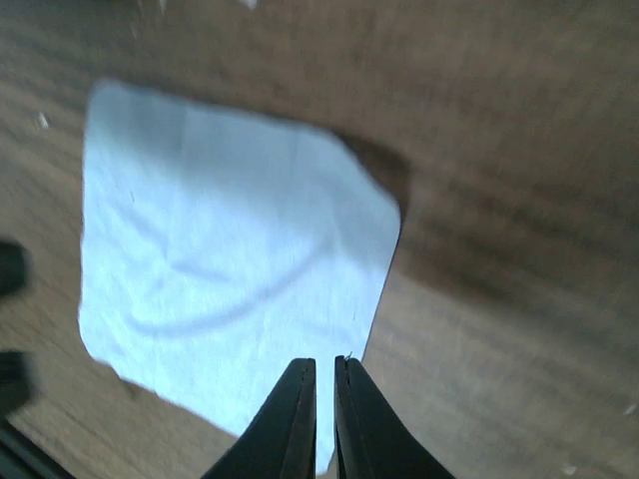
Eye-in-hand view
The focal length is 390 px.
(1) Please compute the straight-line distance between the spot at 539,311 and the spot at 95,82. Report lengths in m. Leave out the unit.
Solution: 0.187
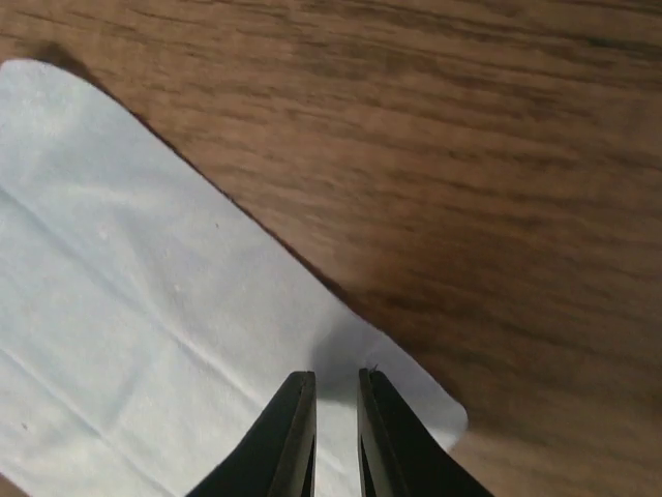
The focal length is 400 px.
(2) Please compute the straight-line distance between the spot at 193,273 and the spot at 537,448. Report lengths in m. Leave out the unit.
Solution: 0.091
